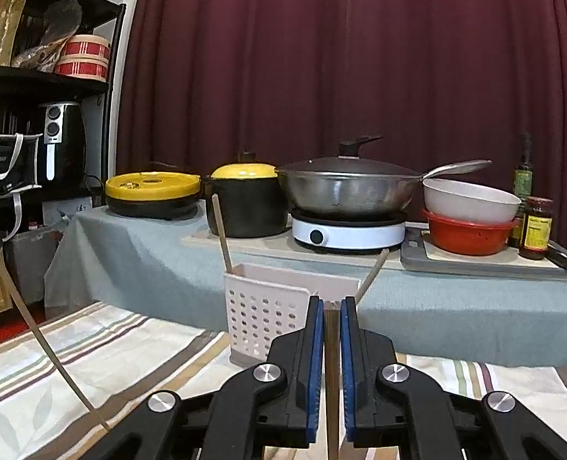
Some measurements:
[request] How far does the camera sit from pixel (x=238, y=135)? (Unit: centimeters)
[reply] Close to 122.1 cm.
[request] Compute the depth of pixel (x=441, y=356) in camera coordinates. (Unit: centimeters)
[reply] It's 51.8 cm away.
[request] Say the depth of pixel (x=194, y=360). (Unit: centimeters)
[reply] 49.5 cm.
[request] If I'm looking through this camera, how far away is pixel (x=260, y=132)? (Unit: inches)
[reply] Maybe 46.1 in.
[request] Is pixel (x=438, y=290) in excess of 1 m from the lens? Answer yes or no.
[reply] no
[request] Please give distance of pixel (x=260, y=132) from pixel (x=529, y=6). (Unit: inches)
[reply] Roughly 40.5 in in a straight line.
